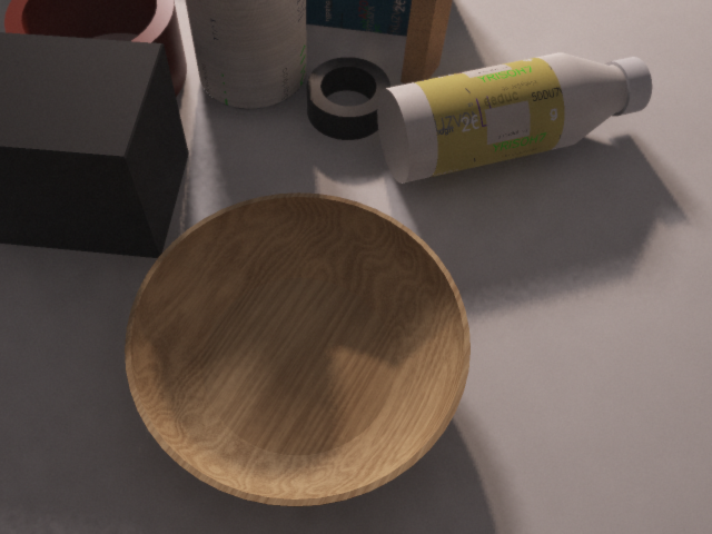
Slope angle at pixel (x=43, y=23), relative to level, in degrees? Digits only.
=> 90
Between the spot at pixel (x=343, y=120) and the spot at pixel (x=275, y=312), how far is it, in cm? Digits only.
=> 12
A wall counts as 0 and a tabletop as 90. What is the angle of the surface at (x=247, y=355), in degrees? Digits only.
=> 90
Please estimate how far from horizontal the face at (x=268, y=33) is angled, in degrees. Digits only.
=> 90
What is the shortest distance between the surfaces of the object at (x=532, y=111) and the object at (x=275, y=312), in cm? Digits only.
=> 4
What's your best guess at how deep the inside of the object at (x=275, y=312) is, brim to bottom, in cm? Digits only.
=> 3
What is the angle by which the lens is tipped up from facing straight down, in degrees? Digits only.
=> 32
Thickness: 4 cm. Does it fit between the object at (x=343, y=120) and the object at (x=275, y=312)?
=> Yep
